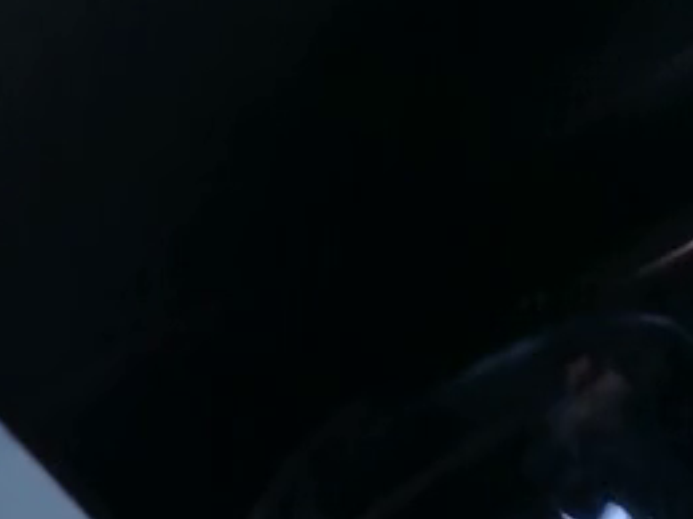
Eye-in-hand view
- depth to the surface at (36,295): 12.2 cm
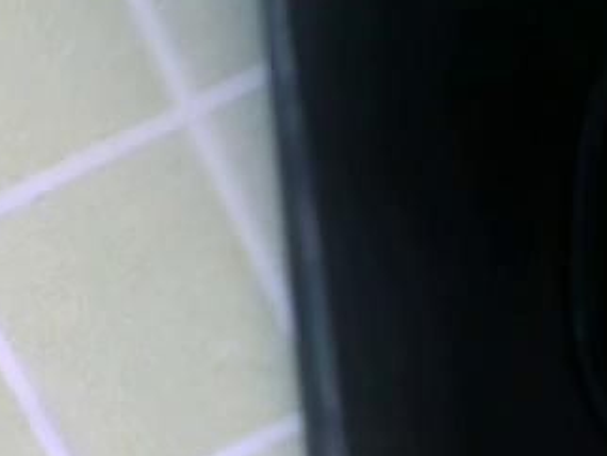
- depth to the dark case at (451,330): 13.3 cm
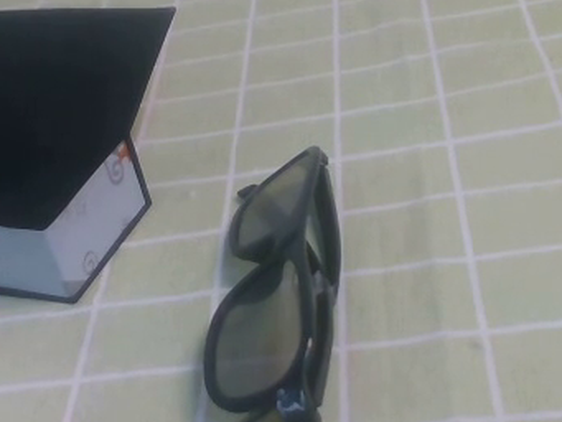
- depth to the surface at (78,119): 41.8 cm
